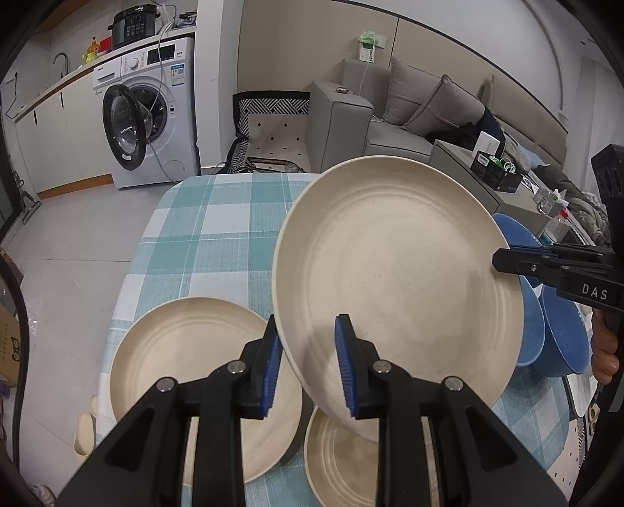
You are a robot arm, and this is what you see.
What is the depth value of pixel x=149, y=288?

Its depth is about 265 mm.

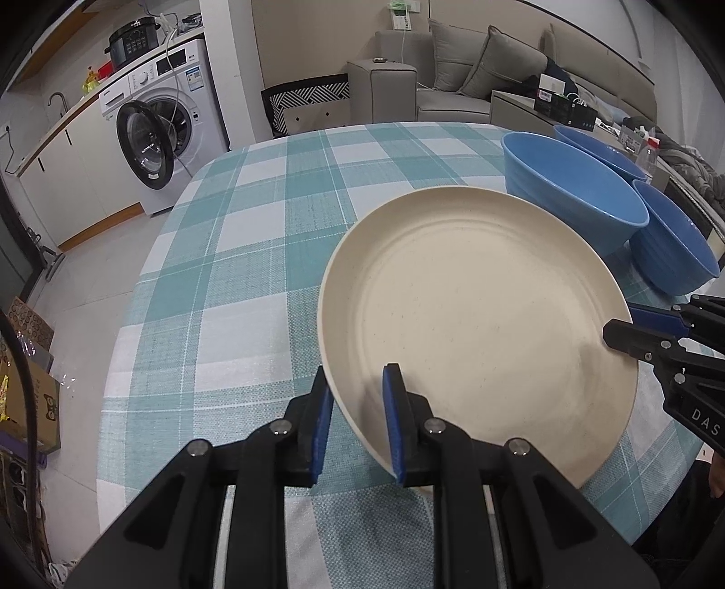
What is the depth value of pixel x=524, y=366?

Its depth is about 140 mm.

